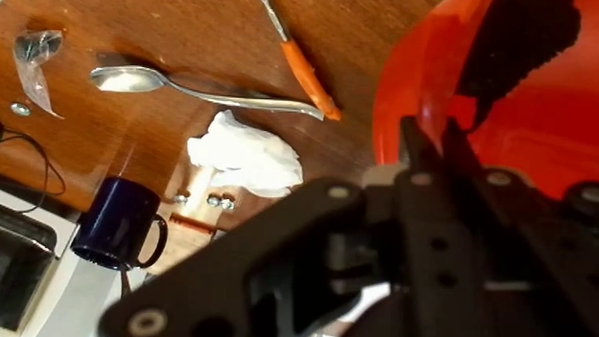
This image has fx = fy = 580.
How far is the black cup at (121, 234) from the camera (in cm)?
73.6
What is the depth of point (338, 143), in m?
0.54
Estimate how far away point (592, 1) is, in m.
0.20
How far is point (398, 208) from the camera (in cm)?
11.4
